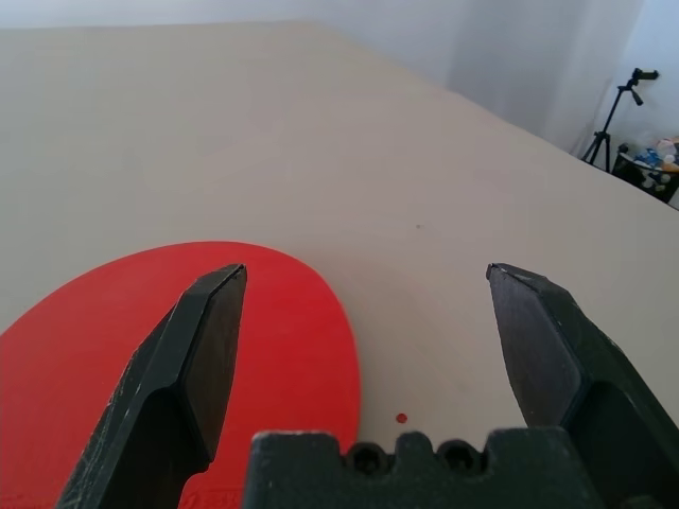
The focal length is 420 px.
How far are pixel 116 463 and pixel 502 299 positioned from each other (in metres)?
0.10

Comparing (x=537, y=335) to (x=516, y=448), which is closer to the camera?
(x=516, y=448)

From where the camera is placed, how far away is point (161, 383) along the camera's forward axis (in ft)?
0.23

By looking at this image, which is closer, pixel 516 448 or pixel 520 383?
pixel 516 448

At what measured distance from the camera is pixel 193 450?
8.1 centimetres

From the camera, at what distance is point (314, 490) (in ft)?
0.18

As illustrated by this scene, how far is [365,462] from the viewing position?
0.208 feet

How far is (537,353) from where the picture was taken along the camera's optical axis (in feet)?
0.30

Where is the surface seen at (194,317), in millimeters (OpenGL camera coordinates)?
(-29, -13, -86)

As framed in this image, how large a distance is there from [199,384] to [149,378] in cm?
1.1

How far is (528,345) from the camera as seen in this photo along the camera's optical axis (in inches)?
3.78

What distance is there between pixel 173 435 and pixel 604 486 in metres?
0.08

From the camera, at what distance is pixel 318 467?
0.06 meters

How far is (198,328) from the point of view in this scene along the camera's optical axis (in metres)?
0.08

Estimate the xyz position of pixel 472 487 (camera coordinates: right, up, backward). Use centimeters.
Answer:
(1.9, -3.1, -5.5)

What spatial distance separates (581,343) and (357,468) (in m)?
0.05
